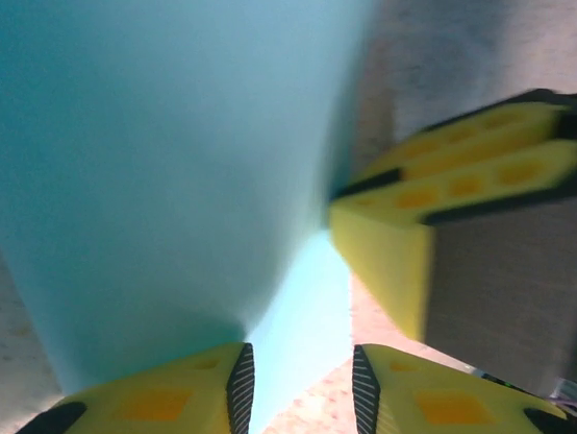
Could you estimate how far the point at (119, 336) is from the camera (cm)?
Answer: 9.3 cm
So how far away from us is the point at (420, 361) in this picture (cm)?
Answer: 7.7 cm
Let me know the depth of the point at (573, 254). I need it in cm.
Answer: 7.6 cm
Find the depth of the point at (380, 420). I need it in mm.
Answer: 65 mm
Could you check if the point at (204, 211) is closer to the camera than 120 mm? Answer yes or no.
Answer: yes
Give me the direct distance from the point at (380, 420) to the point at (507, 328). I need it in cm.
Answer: 4.4 cm
